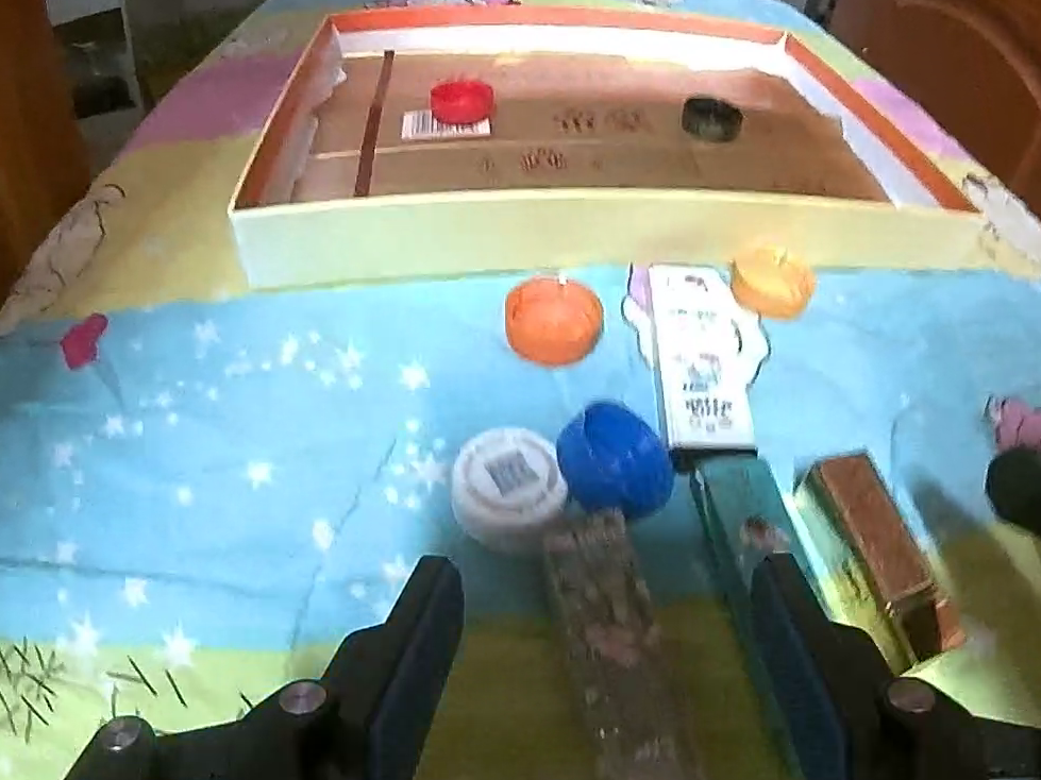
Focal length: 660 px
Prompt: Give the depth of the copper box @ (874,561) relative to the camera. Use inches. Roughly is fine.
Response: 6 inches.

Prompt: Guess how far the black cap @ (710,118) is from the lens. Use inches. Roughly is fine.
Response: 12 inches.

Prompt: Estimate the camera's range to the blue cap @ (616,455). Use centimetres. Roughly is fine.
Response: 16 centimetres.

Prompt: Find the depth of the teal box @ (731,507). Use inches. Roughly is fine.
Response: 6 inches.

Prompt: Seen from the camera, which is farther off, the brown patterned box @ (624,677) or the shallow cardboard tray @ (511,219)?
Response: The shallow cardboard tray.

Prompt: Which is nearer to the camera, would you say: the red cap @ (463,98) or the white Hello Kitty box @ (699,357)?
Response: The white Hello Kitty box.

